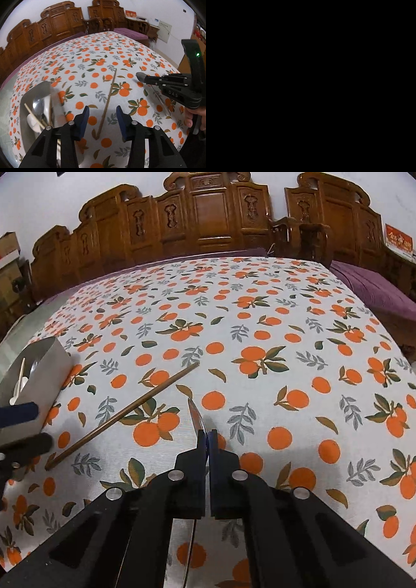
[INFO] d(the steel spoon @ (x=38, y=104), the metal spoon @ (x=141, y=77)): 27.8 cm
[INFO] 3D distance between the surface at (x=53, y=85) and the brown chopstick @ (x=107, y=102): 18.3 cm
[INFO] camera depth of the steel spoon @ (x=38, y=104): 15.2 cm
[INFO] range the surface at (x=120, y=153) to the surface at (x=108, y=126): 6.6 cm
[INFO] the brown chopstick @ (x=107, y=102) distance from lens: 18.7 cm
[INFO] 3D distance between the surface at (x=54, y=45) and the surface at (x=84, y=52): 76.3 cm
[INFO] Euclidean distance the surface at (x=133, y=65) to the surface at (x=111, y=146): 26.1 cm
